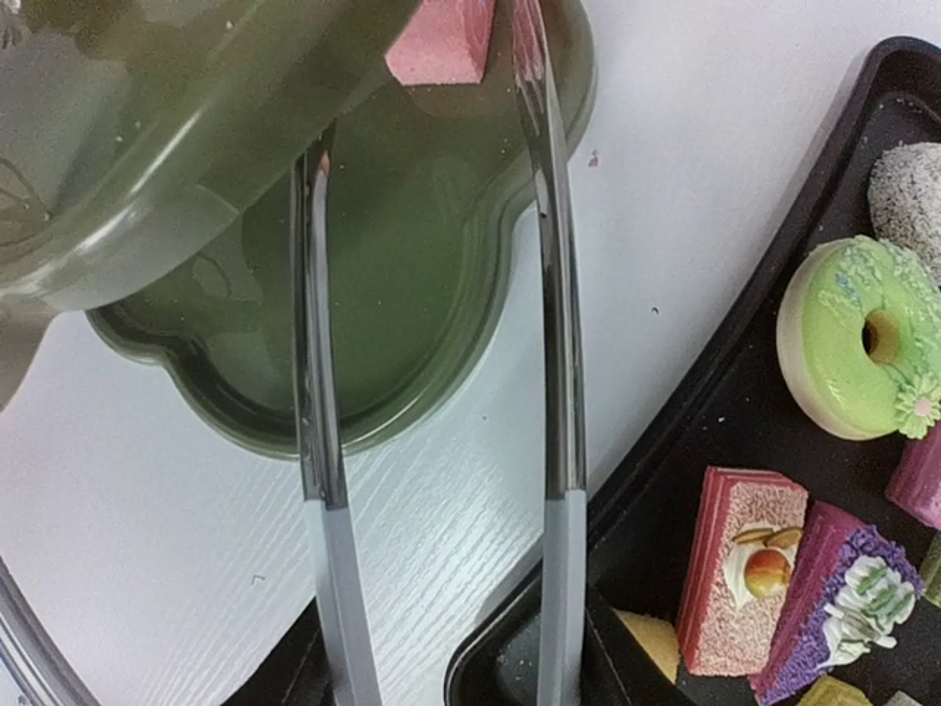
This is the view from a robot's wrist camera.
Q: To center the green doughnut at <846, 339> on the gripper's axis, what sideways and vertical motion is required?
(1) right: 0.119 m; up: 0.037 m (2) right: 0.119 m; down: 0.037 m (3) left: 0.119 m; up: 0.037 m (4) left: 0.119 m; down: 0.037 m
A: (1) right: 0.119 m; up: 0.037 m
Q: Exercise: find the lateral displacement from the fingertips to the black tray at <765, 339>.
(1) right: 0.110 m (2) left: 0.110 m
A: (1) right: 0.110 m
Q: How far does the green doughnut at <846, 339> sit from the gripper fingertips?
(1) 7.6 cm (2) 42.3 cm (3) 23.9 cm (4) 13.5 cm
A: (4) 13.5 cm
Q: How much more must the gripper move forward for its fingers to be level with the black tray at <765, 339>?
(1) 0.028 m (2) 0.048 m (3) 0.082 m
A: (3) 0.082 m
